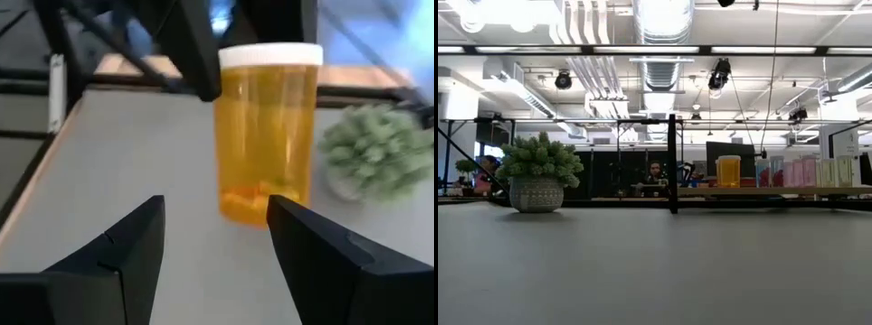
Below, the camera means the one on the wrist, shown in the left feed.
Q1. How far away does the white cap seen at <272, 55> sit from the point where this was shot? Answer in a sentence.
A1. Seen from the camera, the white cap seen at <272, 55> lies at a depth of 0.107 metres.

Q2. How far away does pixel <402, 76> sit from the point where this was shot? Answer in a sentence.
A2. Seen from the camera, pixel <402, 76> lies at a depth of 0.715 metres.

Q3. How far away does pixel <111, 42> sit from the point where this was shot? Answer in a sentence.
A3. Seen from the camera, pixel <111, 42> lies at a depth of 0.541 metres.

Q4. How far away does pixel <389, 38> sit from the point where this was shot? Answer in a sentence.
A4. Seen from the camera, pixel <389, 38> lies at a depth of 2.386 metres.

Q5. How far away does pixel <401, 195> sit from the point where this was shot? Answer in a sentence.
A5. Seen from the camera, pixel <401, 195> lies at a depth of 0.421 metres.

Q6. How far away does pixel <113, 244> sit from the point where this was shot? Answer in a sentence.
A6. Seen from the camera, pixel <113, 244> lies at a depth of 0.068 metres.

